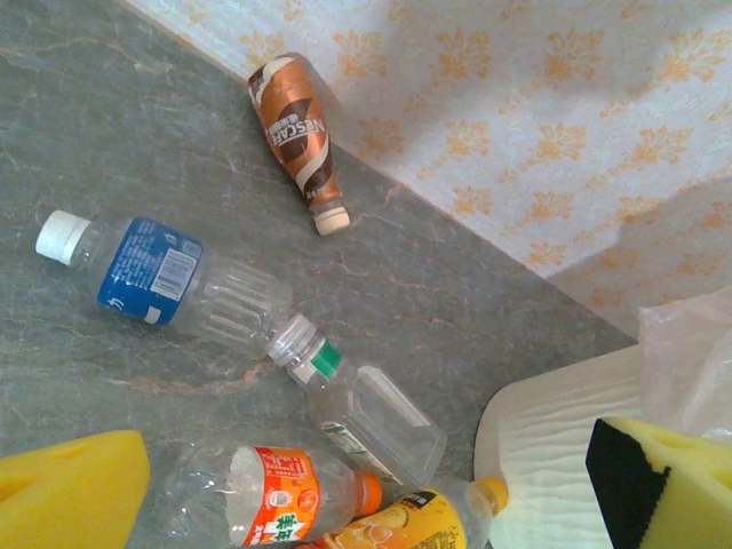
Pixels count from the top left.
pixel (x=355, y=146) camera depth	0.511 meters
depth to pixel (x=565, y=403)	0.394 meters
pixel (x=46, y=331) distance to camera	0.286 meters
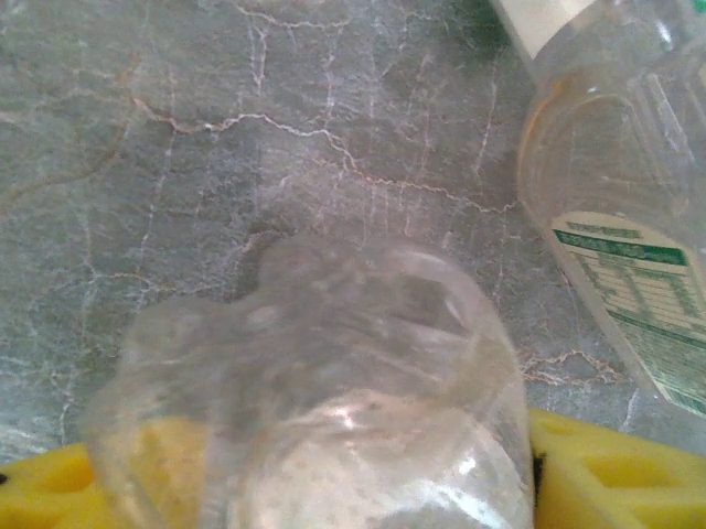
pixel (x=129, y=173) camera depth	0.083 meters
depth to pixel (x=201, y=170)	0.087 meters
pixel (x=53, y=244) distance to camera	0.081 meters
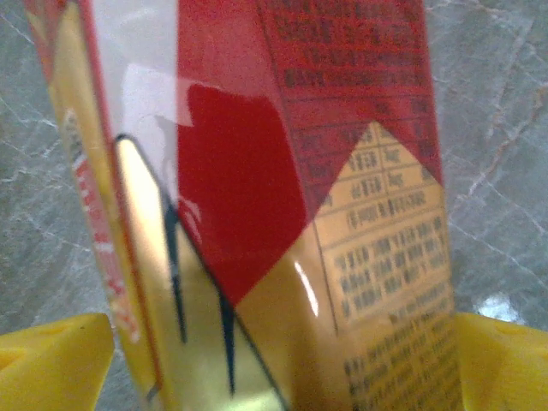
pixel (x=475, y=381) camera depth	0.080 meters
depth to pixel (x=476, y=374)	0.080 meters
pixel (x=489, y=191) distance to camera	0.102 meters
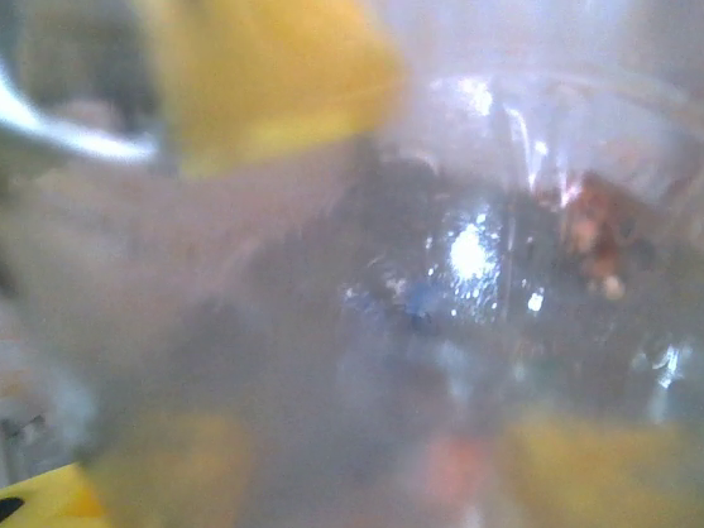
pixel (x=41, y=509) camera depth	0.062 meters
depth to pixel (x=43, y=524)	0.060 meters
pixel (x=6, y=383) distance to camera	0.719 meters
